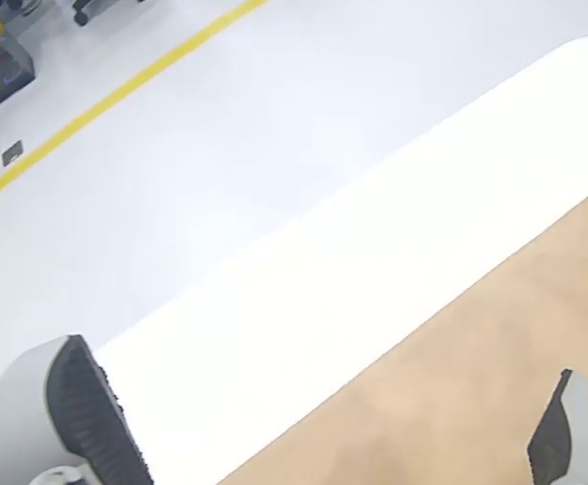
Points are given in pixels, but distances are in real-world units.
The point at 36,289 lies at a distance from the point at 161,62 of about 1.07 meters.
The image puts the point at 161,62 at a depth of 2.12 meters.
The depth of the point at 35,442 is 0.08 meters.
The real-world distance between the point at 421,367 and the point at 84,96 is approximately 2.31 meters.
